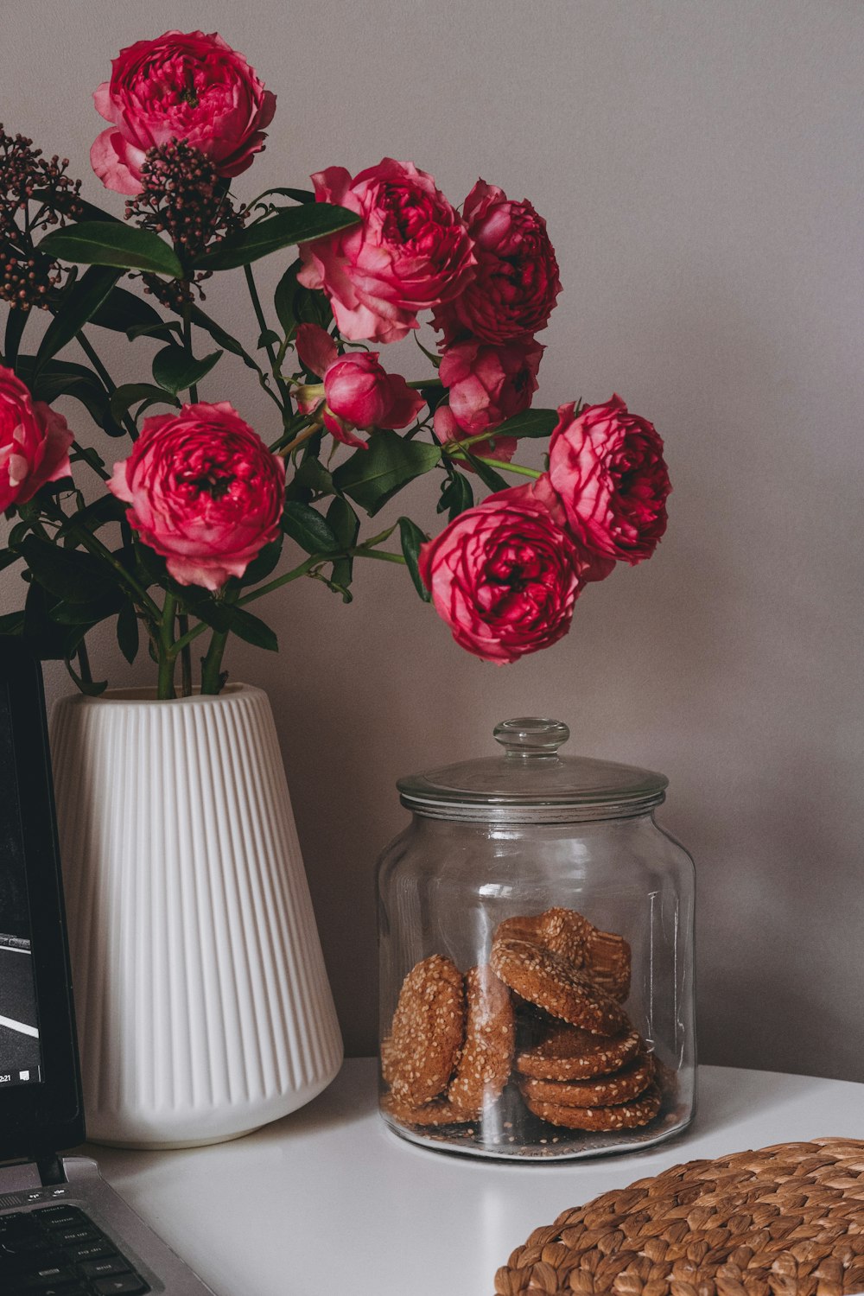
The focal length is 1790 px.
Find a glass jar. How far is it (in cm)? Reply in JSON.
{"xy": [534, 956], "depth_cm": 87.6}
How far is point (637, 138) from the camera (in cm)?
110.4
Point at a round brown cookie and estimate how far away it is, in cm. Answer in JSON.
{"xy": [427, 1031], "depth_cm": 88.3}
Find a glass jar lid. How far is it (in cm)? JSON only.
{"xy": [534, 782], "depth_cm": 91.9}
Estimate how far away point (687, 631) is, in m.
1.12
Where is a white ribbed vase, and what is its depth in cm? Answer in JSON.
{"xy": [188, 918], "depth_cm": 88.0}
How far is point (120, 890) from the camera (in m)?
0.88
